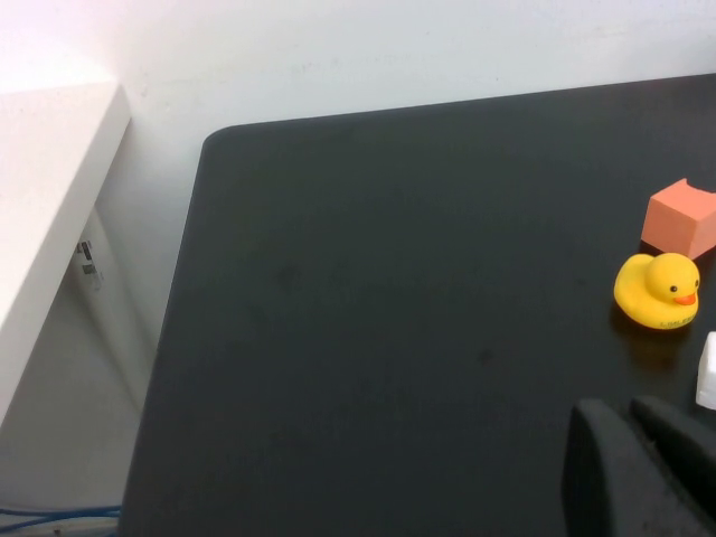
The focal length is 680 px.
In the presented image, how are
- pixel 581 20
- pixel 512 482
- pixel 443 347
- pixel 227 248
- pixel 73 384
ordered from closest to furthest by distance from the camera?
pixel 512 482
pixel 443 347
pixel 227 248
pixel 581 20
pixel 73 384

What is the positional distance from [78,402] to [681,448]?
1.000 meters

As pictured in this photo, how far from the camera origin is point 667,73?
28.97 inches

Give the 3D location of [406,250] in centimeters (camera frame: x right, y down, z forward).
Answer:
(3.6, -1.9, 52.5)

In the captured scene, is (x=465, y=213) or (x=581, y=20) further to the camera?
(x=581, y=20)

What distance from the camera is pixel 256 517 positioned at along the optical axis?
0.352 m

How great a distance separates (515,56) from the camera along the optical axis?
70.9 cm

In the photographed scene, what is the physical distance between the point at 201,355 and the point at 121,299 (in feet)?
1.330

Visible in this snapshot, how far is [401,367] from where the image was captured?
42.7cm

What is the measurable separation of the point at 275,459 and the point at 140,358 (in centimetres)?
57.1

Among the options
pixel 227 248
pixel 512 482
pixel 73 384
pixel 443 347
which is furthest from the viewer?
pixel 73 384

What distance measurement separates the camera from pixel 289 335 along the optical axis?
0.458 m

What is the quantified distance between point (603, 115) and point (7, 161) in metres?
0.550

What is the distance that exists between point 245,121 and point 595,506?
68.1 centimetres

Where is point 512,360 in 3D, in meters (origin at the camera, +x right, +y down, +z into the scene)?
(0.095, 0.054, 0.425)

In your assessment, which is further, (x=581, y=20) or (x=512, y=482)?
(x=581, y=20)

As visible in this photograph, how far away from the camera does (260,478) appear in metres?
0.370

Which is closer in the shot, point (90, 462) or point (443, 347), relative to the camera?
point (443, 347)

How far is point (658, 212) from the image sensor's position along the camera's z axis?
0.495 meters

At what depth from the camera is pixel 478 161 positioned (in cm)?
62.3

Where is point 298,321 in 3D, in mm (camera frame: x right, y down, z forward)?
(-43, 32, 468)

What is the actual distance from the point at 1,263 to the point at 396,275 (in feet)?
0.888

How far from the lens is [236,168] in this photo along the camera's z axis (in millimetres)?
649
